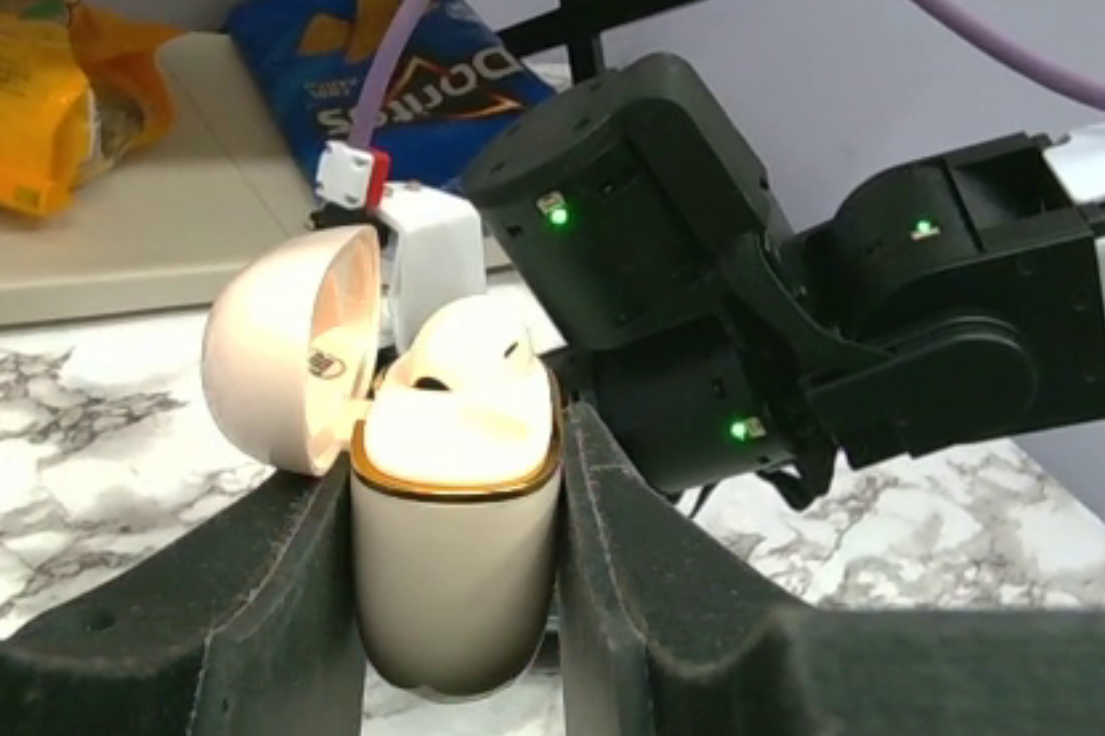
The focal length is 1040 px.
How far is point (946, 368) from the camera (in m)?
0.26
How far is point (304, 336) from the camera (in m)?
0.11
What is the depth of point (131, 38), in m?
0.57
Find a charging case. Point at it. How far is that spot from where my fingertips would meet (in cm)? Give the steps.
Where the fingertips would meet: pixel (467, 428), depth: about 14.9 cm
Charging case: pixel (455, 445), depth: about 11.0 cm
Forward = object depth - fingertip depth = 11.0 - 14.9 = -3.9 cm
Right of the fingertips: about 0.0 cm
Down from the fingertips: about -0.3 cm
Distance = sqrt(forward^2 + right^2 + down^2) = sqrt((-3.9)^2 + 0.0^2 + (-0.3)^2) = 3.9 cm
